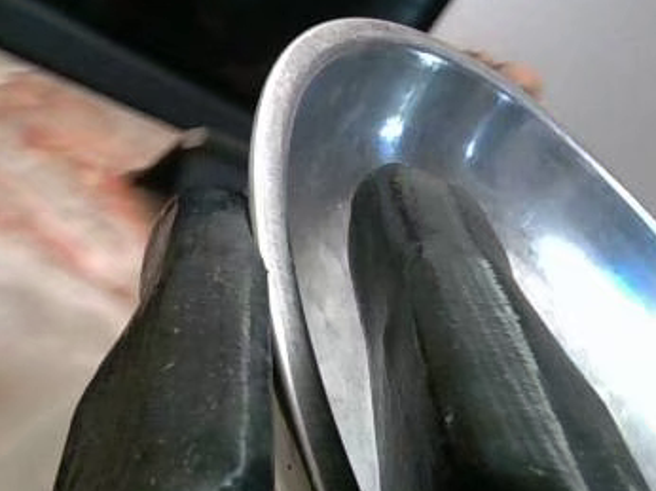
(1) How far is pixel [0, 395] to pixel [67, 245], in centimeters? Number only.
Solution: 13.0
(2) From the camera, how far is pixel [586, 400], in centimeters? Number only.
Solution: 6.6
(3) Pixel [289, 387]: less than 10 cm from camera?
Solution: yes
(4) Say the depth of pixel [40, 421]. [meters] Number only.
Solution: 0.286
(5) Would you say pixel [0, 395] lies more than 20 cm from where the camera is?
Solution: yes
